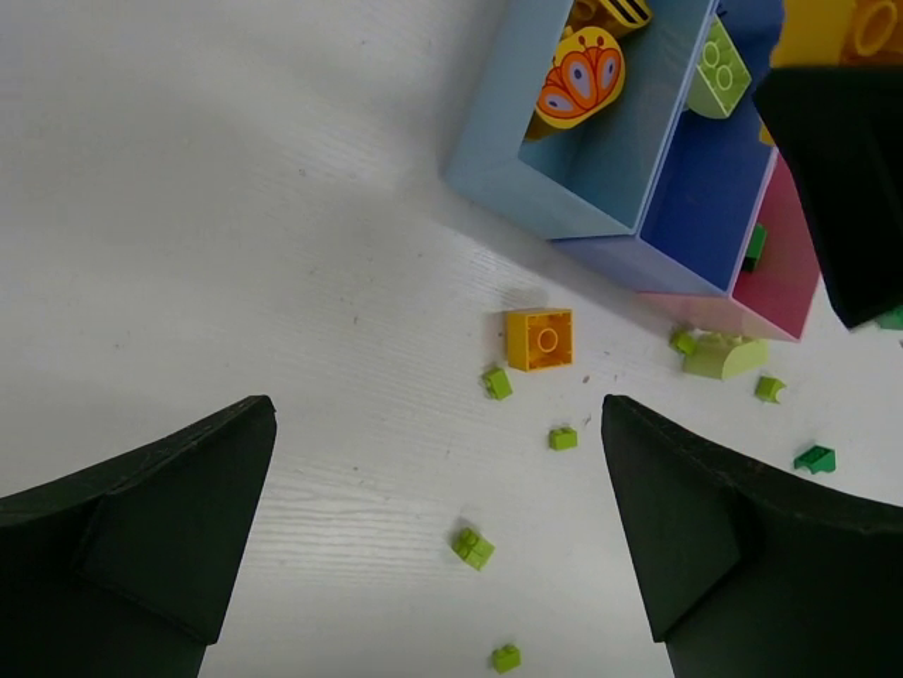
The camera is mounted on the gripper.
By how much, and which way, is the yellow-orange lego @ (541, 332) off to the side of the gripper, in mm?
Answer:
right by 53
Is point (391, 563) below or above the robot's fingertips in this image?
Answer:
below
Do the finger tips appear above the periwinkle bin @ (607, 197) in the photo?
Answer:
no
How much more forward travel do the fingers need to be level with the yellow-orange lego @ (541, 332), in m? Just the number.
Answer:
0.114
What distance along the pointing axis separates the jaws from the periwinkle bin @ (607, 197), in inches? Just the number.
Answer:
6.0
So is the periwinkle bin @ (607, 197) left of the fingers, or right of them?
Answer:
right
